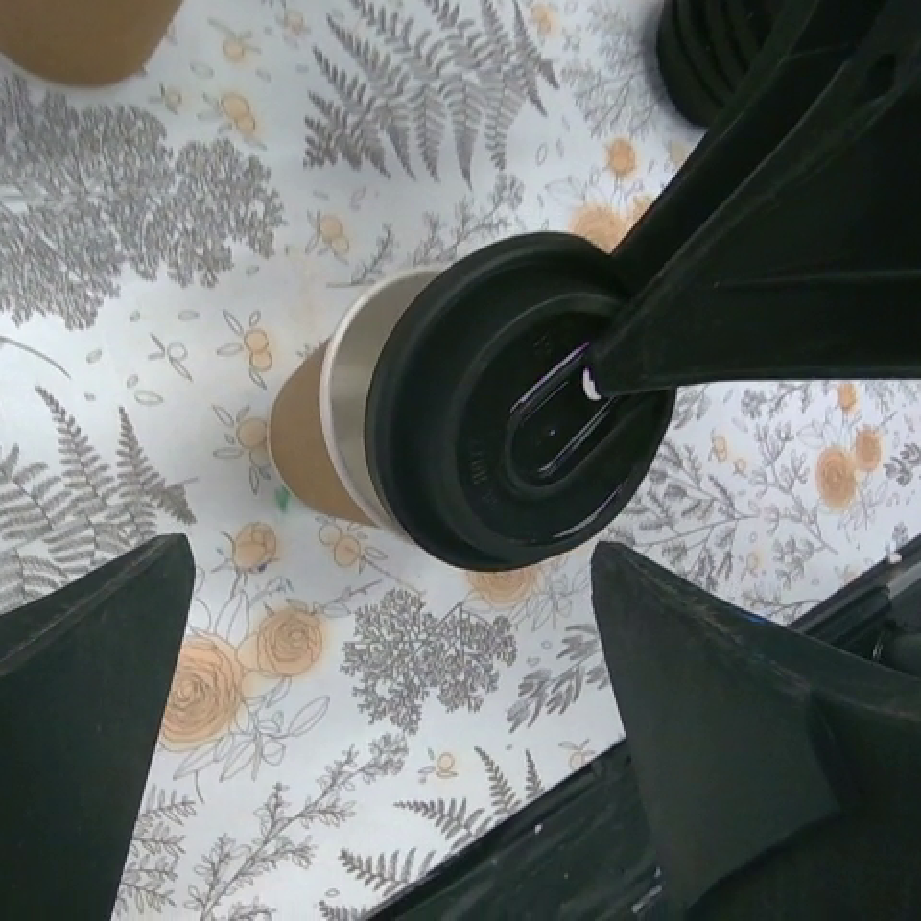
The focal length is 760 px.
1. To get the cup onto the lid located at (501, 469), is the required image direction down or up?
Down
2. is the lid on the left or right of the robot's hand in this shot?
Right
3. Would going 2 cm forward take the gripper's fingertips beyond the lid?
No
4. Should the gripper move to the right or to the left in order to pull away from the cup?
Right
